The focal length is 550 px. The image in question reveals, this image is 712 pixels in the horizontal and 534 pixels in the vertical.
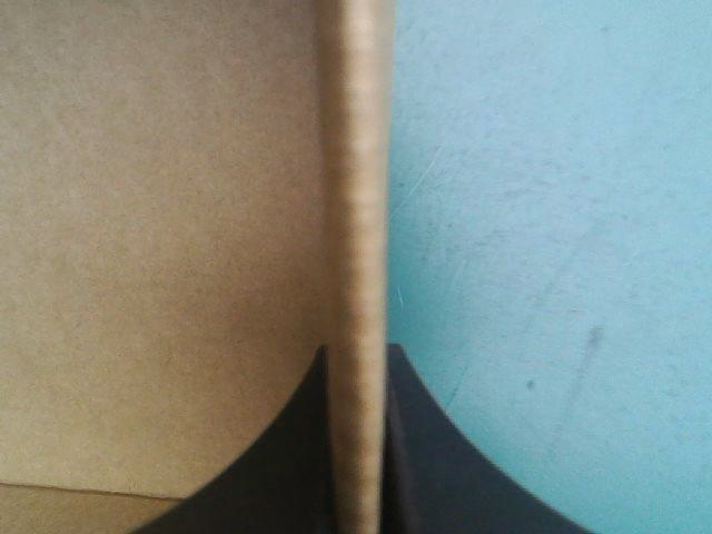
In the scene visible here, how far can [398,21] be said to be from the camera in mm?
264

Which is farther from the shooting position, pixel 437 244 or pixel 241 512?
pixel 437 244

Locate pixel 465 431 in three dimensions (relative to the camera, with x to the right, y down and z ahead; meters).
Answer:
(0.054, 0.093, 0.271)

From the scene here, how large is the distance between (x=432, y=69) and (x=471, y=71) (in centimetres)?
1.8

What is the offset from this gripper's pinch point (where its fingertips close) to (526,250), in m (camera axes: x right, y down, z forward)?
(0.082, -0.027, 0.143)

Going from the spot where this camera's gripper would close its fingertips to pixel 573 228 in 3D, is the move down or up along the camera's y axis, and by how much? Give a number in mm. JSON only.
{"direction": "up", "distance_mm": 38}

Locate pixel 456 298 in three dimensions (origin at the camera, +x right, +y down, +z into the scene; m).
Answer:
(0.050, 0.028, 0.269)

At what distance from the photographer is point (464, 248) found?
0.268 m

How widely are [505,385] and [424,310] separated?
0.175ft

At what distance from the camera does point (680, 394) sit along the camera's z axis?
10.35 inches

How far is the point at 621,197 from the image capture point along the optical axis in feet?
0.856

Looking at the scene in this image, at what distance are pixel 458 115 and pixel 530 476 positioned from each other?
0.179m

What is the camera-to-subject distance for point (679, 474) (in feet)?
0.866

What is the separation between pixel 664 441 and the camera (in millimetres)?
264

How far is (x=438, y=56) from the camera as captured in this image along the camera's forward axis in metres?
0.264

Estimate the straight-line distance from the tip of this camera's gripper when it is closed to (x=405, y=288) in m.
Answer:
0.151

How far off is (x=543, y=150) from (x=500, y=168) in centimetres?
2.2

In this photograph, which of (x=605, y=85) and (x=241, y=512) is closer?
(x=241, y=512)

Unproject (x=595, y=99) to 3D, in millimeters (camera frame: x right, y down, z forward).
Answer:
(113, -66, 259)

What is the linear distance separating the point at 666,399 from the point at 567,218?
9.8 centimetres

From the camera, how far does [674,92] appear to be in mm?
256

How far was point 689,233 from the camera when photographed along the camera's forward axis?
25.9 cm

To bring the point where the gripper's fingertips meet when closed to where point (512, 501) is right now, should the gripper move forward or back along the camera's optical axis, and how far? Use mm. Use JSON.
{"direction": "back", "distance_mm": 55}

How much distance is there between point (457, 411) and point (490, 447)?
0.077 ft
